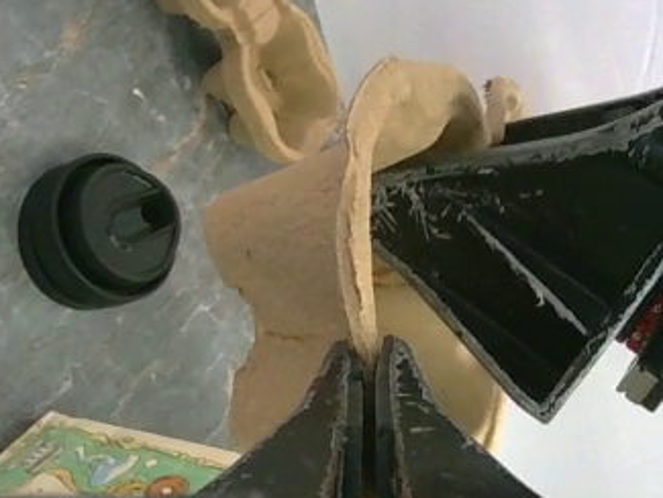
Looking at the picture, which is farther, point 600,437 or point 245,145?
point 600,437

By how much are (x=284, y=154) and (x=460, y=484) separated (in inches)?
19.62

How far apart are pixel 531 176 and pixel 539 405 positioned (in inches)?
2.05

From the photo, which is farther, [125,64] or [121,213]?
[125,64]

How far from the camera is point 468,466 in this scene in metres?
0.09

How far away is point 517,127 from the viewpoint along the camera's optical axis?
24.6 centimetres

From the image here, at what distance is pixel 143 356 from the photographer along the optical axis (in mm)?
526

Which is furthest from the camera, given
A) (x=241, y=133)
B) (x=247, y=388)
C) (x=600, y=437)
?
(x=600, y=437)

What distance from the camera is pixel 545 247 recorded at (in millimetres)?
182

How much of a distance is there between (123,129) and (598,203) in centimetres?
41.0

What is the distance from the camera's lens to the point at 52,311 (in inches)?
18.70

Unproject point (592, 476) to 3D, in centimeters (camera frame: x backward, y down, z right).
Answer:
(-83.5, 24.3, 28.0)

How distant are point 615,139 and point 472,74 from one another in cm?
56.8

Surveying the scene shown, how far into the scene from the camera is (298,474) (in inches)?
3.40

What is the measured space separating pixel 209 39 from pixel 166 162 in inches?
4.21

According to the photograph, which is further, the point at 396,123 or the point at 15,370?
the point at 15,370

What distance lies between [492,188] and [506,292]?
25 millimetres

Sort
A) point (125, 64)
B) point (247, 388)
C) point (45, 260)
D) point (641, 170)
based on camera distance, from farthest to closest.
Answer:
point (125, 64), point (45, 260), point (247, 388), point (641, 170)

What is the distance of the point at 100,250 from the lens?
1.477ft

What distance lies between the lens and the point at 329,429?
100 mm

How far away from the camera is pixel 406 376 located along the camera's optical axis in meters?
0.12

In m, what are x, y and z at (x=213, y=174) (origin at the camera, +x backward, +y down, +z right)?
(-0.590, -0.054, -0.085)

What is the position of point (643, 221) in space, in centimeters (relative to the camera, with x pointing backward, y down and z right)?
(-16.7, -0.6, 6.7)
